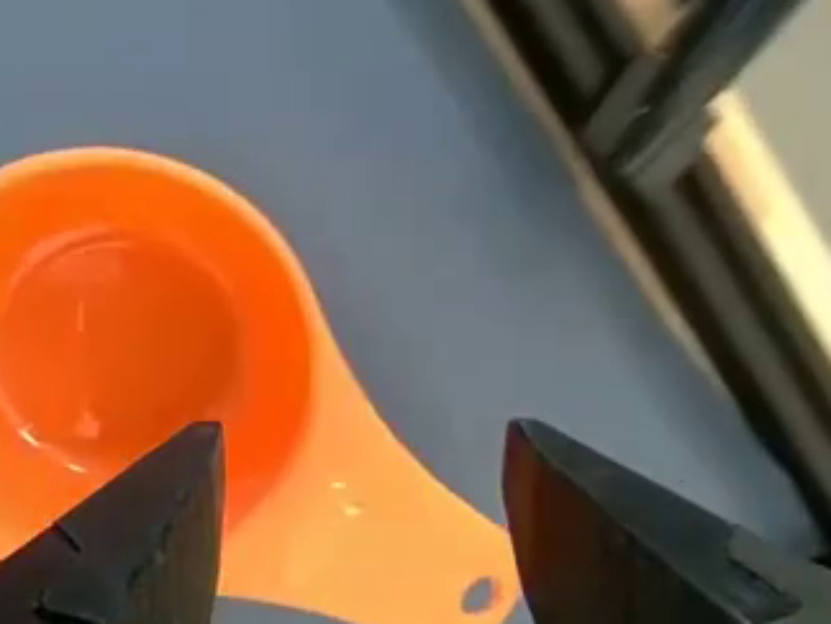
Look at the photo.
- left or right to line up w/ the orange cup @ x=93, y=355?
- left
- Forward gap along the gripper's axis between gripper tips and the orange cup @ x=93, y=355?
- 101 mm
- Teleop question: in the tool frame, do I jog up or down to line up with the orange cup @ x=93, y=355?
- down
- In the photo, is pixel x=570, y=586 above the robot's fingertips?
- no
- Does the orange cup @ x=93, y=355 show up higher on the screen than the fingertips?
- yes
